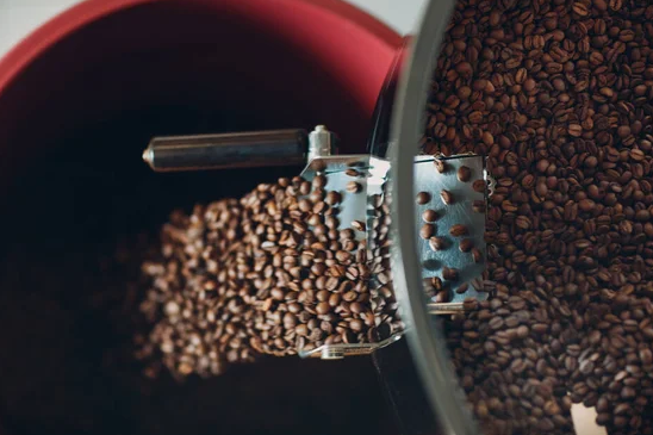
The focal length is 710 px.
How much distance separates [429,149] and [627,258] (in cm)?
19

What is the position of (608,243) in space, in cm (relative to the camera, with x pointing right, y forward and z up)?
(24, 60, -2)

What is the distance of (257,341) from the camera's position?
0.81 meters

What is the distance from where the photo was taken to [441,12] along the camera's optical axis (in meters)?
0.42

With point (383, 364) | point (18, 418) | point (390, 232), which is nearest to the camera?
point (390, 232)

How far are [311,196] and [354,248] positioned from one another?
0.07 m

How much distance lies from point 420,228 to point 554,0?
0.76ft

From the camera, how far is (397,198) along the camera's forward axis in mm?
407

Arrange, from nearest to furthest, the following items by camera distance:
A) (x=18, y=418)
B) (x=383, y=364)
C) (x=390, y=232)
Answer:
(x=390, y=232), (x=383, y=364), (x=18, y=418)

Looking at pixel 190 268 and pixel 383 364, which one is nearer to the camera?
pixel 383 364

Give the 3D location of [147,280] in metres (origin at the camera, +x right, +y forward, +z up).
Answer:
(-0.24, 0.95, -0.08)

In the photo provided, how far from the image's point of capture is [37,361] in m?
0.88

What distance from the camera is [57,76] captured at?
2.38 feet

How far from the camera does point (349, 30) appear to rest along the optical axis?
2.22 ft

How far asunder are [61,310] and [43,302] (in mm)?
30

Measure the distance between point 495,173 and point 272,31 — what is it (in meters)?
0.28

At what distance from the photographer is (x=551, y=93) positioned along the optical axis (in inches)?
24.1

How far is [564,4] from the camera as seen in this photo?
2.02ft

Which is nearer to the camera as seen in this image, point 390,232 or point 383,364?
point 390,232

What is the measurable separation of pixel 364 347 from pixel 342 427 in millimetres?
297

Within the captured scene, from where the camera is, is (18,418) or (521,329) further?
(18,418)

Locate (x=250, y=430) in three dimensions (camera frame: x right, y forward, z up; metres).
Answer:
(-0.10, 0.92, -0.27)

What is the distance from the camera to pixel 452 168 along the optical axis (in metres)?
0.57
